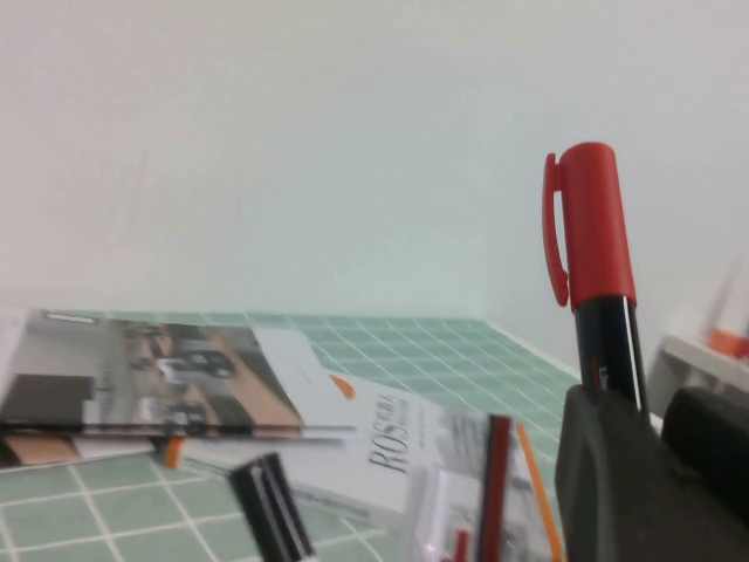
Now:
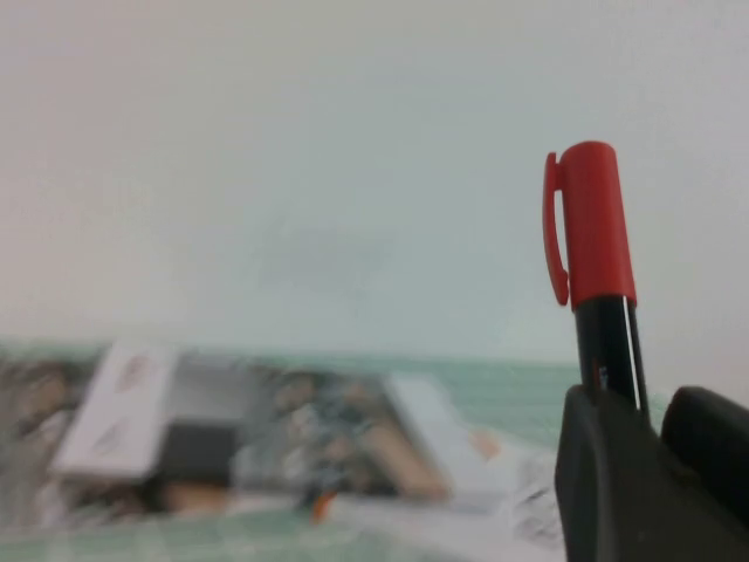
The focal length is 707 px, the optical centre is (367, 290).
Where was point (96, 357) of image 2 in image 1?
out of view
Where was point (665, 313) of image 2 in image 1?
[519, 265]
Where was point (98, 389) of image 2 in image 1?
out of view
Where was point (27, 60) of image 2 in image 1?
out of view
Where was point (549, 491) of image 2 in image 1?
[403, 425]
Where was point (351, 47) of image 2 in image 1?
out of view
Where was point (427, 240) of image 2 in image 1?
[291, 196]
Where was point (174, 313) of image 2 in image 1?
[26, 271]
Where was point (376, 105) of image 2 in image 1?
[232, 58]
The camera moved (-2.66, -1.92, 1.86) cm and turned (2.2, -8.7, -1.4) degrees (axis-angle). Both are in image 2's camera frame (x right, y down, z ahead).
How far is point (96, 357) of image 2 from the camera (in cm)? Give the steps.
Same point in image 1: out of view, so can't triangulate
Estimated depth ≈ 58.5 cm
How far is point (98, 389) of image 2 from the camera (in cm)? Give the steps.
Same point in image 1: out of view, so can't triangulate
Estimated depth ≈ 51.5 cm
